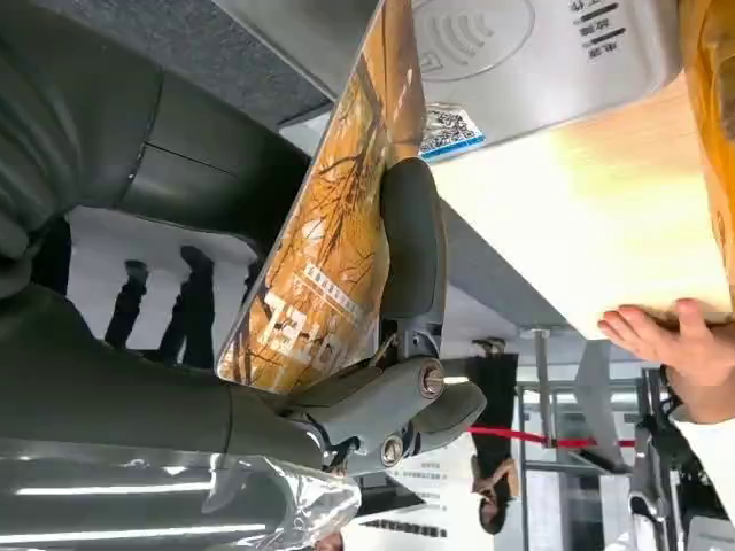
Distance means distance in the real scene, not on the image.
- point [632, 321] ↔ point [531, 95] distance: 38.8 cm
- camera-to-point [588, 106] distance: 12.7 cm
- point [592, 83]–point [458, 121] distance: 3.4 cm
